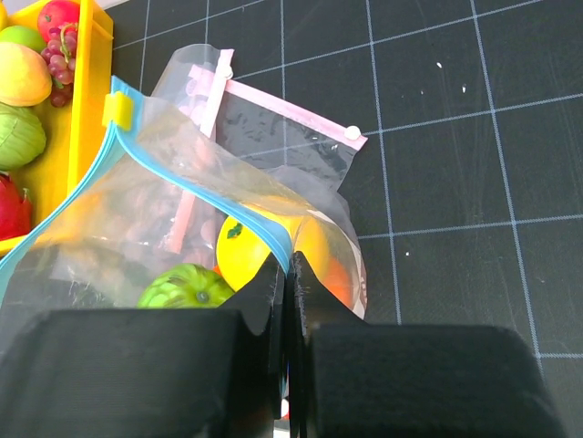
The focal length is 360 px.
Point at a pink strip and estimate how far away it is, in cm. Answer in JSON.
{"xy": [219, 81], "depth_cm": 43.8}
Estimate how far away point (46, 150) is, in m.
0.524
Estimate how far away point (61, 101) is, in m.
0.515
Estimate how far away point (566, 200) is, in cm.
29.7
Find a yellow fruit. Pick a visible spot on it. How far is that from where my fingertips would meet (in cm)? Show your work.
Where the fingertips would meet: pixel (286, 261), depth ≈ 14.9 cm
Yellow fruit: pixel (25, 78), depth ≈ 45.4 cm
Forward = object depth − fingertip depth = 45.4 − 14.9 = 30.5 cm
Right of the fingertips ≈ -34.2 cm
Down from the fingertips ≈ -19.8 cm
Straight-line distance = √(forward² + right² + down²) = √(30.5² + (-34.2)² + (-19.8)²) = 49.9 cm
